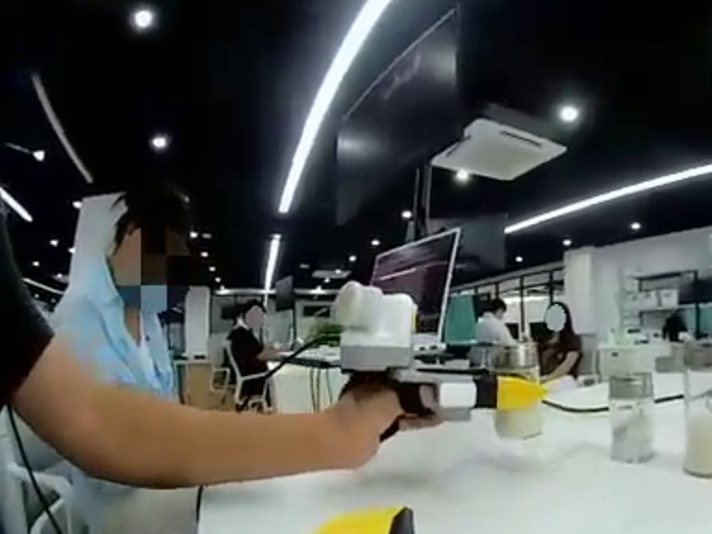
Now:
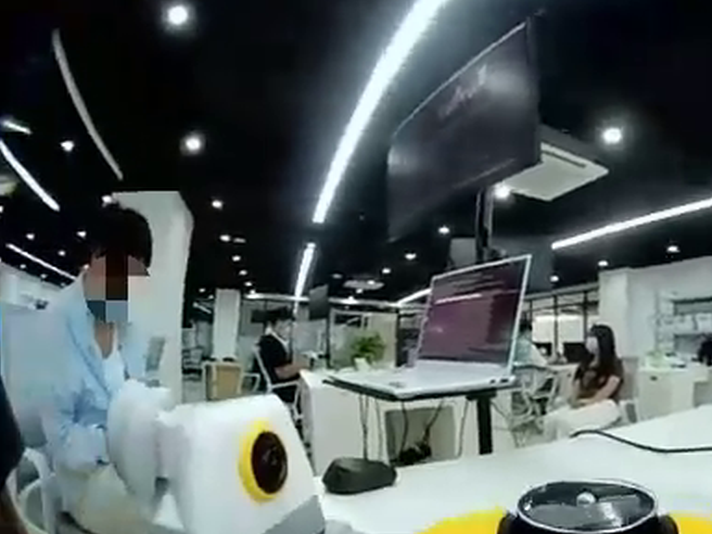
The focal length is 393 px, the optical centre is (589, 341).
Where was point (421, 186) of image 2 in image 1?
[365, 168]
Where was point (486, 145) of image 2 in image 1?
[423, 125]
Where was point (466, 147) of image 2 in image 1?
[400, 130]
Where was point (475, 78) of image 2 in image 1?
[412, 62]
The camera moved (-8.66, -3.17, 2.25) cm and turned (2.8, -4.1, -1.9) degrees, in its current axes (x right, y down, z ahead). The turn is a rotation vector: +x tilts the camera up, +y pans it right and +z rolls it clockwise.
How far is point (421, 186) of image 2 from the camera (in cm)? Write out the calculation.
In image 1: (365, 168)
Lens distortion: too large to triangulate
Depth by eye ≈ 83.1 cm
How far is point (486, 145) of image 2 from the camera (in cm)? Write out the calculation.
In image 1: (423, 125)
Lens distortion: too large to triangulate
Depth by eye ≈ 68.0 cm
